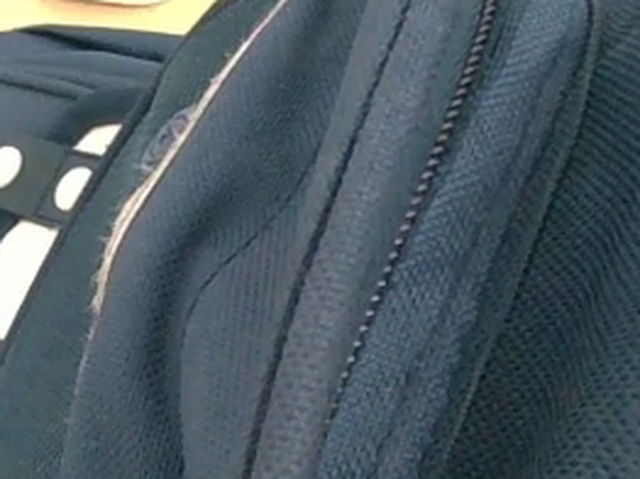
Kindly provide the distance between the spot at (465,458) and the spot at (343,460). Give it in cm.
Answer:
1.4 centimeters
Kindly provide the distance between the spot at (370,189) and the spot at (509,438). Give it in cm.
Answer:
2.8 centimeters
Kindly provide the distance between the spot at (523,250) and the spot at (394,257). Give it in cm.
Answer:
1.7 centimeters
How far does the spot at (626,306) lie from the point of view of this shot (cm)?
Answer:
9.0 centimeters
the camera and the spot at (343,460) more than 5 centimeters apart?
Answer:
Yes
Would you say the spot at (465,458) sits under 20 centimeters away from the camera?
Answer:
Yes
